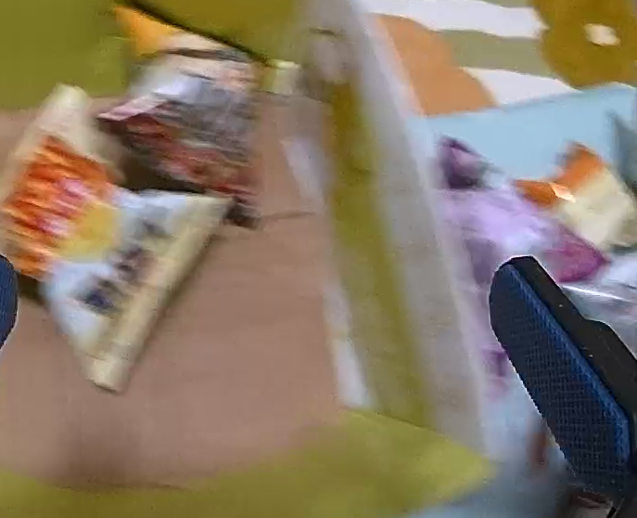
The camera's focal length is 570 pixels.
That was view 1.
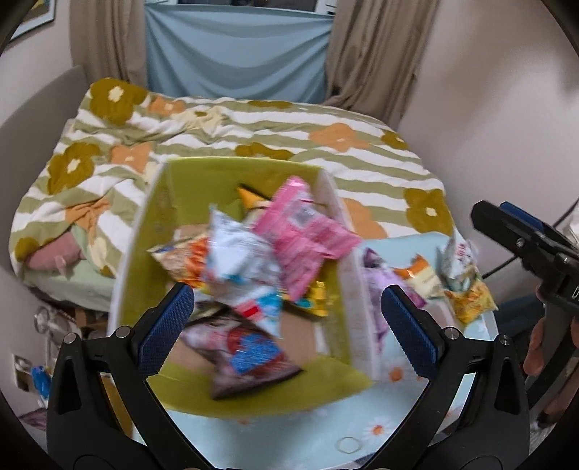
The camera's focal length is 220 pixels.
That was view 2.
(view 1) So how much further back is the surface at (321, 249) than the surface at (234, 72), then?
about 0.058 m

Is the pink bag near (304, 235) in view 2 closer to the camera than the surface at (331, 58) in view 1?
yes

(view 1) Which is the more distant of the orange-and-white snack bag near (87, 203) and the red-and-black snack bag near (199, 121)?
the red-and-black snack bag

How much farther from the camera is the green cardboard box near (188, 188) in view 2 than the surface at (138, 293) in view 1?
0.045 m

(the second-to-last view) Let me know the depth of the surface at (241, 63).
about 0.302 m

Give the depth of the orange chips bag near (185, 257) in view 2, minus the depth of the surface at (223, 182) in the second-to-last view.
-0.085 m

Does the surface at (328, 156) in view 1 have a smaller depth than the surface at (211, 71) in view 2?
yes

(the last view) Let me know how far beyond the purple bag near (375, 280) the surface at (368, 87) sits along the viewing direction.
about 0.861 m

